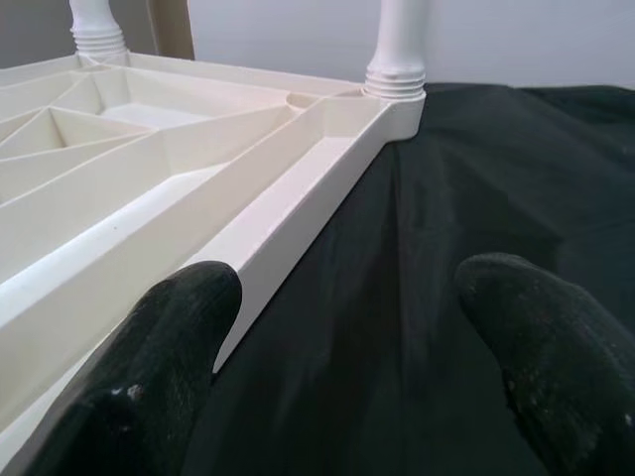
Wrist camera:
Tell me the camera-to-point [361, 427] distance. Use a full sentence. The distance from the camera to point [361, 427] is 13.6 cm.
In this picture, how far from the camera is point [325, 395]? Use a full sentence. From the viewpoint of this photo, point [325, 395] is 14.7 cm away.
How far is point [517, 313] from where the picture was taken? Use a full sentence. From where the picture was taken, point [517, 313] is about 7.6 cm away.
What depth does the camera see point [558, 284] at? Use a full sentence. The camera is separated from point [558, 284] by 7.4 cm.
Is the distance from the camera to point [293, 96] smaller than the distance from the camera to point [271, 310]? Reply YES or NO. NO.
